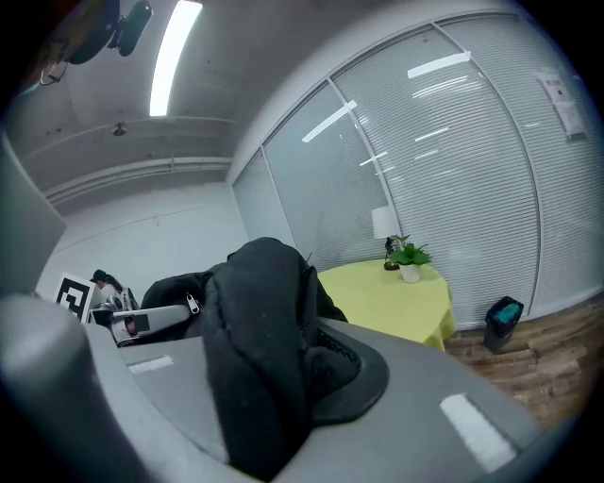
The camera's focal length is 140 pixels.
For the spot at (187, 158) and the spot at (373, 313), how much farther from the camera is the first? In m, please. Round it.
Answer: 1.1 m
